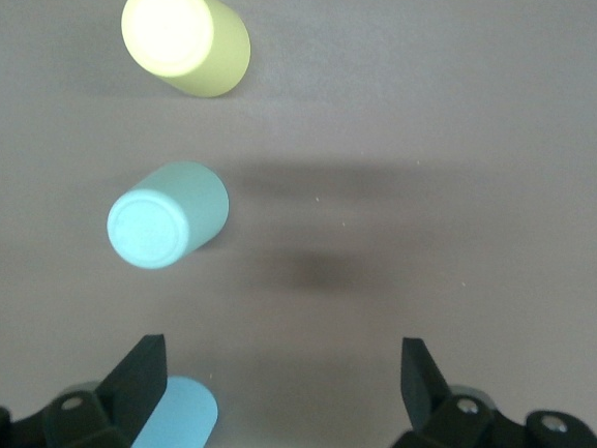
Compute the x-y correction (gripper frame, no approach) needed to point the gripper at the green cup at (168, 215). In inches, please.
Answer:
3.3 inches left and 1.5 inches up
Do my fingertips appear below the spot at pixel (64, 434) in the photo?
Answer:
no
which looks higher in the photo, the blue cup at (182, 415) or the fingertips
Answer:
the fingertips
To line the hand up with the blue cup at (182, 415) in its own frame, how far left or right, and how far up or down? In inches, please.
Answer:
4.1 inches left and 6.0 inches down
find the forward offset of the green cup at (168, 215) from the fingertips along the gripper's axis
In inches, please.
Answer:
4.2 inches
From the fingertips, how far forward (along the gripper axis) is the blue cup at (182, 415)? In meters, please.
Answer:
0.174 meters
